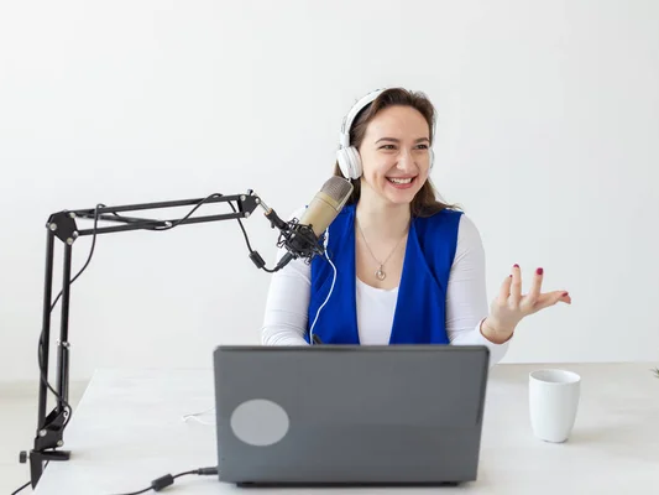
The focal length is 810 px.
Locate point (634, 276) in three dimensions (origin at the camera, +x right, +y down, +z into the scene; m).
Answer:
(1.36, 0.13, 3.62)

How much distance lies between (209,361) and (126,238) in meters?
0.64

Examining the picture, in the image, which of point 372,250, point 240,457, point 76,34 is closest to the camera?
point 240,457

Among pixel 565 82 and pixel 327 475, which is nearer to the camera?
pixel 327 475

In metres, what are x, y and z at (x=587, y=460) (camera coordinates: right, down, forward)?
(0.43, 0.35, 1.35)

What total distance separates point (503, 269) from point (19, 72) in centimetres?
220

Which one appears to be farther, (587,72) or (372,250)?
(587,72)

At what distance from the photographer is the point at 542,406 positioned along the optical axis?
1.41 m

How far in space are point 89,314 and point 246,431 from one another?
2478 mm

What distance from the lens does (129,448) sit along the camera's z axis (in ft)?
4.53

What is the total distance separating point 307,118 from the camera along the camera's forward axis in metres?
3.41

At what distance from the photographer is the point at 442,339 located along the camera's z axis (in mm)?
1995

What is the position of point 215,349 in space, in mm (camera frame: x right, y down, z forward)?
(-159, 142, 1130)

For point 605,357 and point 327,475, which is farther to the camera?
point 605,357

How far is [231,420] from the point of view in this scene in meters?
1.18

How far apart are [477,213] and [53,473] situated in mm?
2525

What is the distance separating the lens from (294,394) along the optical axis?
1.16 m

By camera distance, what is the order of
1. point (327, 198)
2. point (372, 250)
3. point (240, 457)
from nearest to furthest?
point (240, 457) → point (327, 198) → point (372, 250)

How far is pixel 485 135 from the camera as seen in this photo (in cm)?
346

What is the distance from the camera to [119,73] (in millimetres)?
3348

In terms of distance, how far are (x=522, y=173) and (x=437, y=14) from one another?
0.77 meters

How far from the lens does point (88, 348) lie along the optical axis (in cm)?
352

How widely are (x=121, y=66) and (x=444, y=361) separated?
8.48 feet
